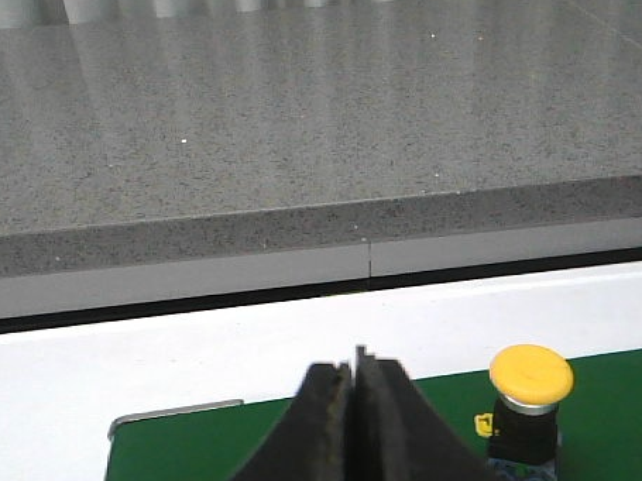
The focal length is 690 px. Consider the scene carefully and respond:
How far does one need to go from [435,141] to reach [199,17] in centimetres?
56.8

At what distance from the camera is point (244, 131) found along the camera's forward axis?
701mm

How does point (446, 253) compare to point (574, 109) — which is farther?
point (574, 109)

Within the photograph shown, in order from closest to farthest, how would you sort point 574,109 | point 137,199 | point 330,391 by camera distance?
point 330,391 < point 137,199 < point 574,109

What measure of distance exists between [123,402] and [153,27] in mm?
682

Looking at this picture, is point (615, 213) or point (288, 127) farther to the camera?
point (288, 127)

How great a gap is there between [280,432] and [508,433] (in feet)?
0.879

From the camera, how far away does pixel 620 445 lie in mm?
371

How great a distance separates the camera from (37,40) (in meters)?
1.014

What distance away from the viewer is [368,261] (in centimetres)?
61.4

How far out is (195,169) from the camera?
636 mm

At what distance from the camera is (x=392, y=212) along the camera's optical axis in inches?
22.69

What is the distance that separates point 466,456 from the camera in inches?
3.36

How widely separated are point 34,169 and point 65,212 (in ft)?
0.323

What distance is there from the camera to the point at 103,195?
1.986ft

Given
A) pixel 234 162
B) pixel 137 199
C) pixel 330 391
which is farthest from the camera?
pixel 234 162

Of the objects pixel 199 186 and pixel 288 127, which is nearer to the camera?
pixel 199 186

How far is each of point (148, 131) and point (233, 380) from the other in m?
0.301

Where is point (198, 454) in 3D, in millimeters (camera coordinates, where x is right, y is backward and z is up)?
(-69, -394, -121)

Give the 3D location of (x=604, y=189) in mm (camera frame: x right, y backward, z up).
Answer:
(241, -581, 43)

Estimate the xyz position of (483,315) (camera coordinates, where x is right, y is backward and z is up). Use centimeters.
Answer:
(13.8, -58.5, -6.4)

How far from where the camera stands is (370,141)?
0.663m

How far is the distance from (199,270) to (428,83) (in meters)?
0.353
